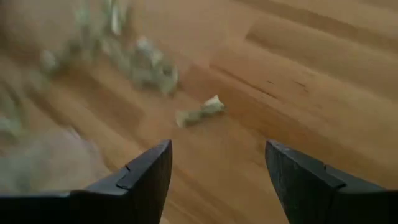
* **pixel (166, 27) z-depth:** 275 millimetres
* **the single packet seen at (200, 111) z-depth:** 237 millimetres
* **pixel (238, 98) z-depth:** 228 millimetres
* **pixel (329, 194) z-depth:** 60 millimetres
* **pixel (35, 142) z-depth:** 298 millimetres
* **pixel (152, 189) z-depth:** 76 millimetres
